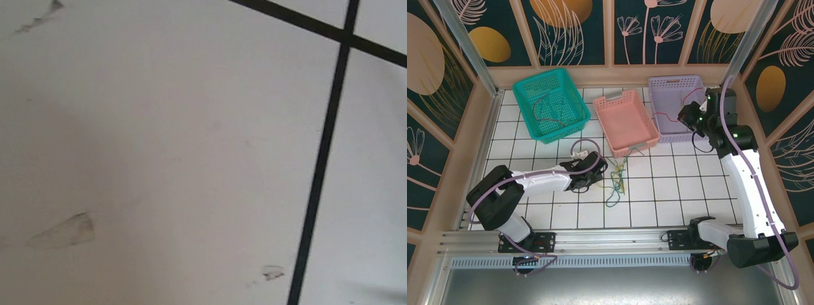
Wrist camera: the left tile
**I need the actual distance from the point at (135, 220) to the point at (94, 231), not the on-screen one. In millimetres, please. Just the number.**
10

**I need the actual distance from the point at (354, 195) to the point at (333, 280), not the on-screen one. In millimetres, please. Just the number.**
25

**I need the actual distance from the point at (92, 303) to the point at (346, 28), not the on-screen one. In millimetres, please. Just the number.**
104

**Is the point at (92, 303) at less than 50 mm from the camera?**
No

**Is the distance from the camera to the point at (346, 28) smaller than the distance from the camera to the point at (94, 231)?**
No

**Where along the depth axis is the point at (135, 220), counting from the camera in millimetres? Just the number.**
112

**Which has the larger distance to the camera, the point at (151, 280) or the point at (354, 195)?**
point at (354, 195)

